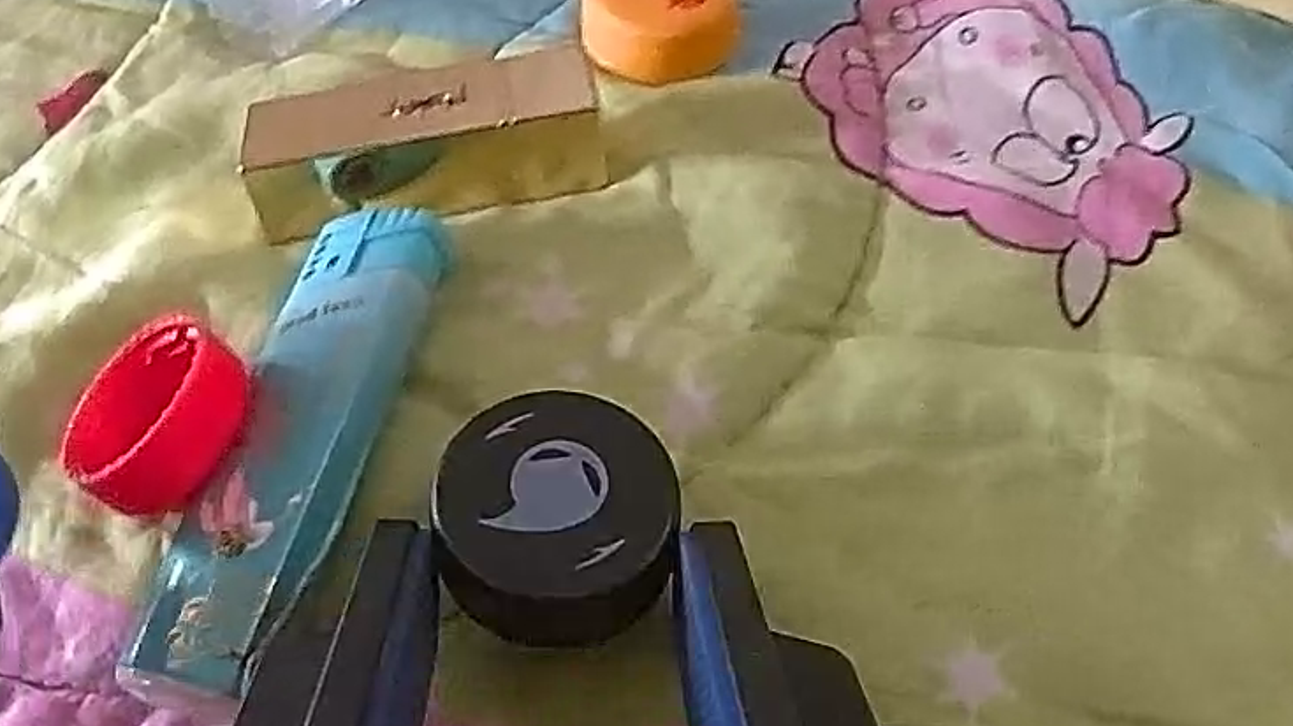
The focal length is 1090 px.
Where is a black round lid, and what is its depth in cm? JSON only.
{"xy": [558, 500], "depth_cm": 12.2}
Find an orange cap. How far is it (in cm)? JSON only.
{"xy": [655, 7], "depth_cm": 19.6}
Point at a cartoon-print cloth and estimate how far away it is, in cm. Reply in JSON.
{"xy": [1202, 398], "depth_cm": 14.2}
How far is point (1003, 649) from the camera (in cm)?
12.3
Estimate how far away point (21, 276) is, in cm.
18.1
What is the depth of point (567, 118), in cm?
17.3
